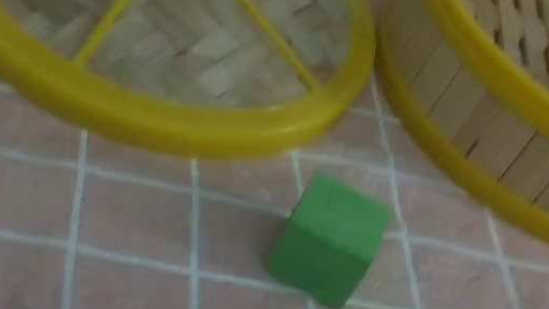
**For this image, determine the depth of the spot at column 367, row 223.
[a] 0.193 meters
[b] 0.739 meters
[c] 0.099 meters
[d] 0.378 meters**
d

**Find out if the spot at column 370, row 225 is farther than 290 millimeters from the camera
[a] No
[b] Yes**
b

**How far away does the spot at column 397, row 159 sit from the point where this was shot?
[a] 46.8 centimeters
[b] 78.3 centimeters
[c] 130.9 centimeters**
a

